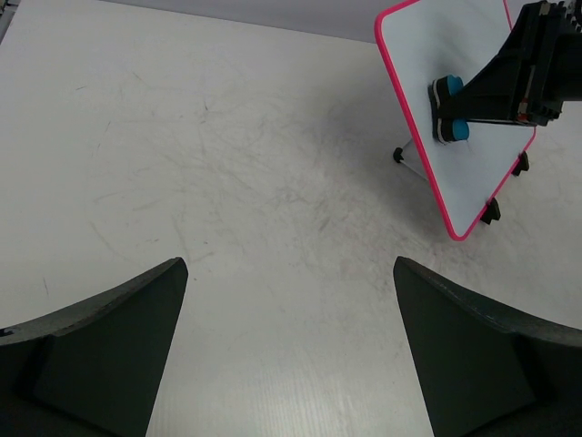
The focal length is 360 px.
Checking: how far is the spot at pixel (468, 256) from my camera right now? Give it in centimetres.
It's roughly 46 cm from the lens.
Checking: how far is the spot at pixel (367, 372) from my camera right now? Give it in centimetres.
It's roughly 35 cm from the lens.
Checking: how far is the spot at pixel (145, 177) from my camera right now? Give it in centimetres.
It's roughly 41 cm from the lens.
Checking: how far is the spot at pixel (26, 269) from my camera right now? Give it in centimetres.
It's roughly 33 cm from the lens.
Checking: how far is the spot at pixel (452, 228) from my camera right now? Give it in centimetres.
It's roughly 42 cm from the lens.
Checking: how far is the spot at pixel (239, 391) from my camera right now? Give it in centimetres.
It's roughly 32 cm from the lens.
